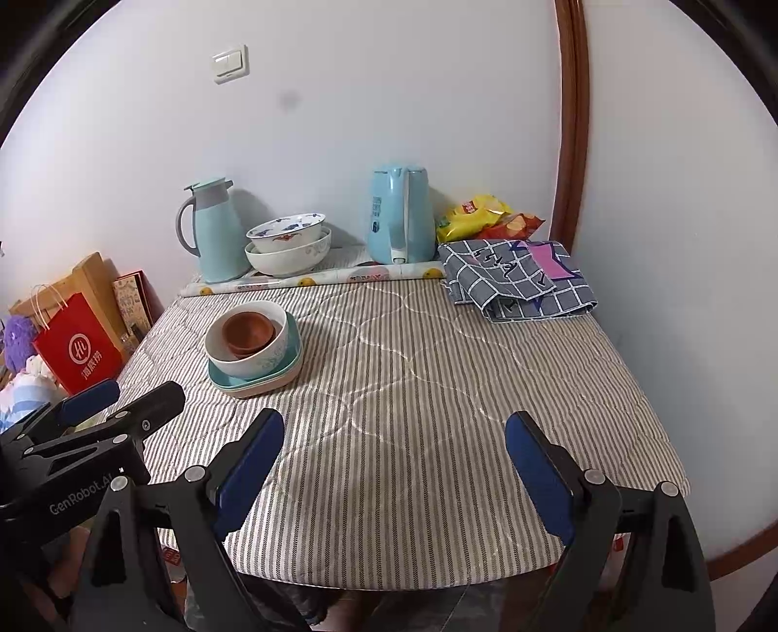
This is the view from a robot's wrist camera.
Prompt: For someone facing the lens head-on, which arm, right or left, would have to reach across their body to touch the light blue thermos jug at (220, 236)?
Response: Left

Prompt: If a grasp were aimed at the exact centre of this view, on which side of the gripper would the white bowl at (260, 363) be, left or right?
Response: Left

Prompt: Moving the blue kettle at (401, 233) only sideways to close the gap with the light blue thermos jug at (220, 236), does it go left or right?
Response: Left

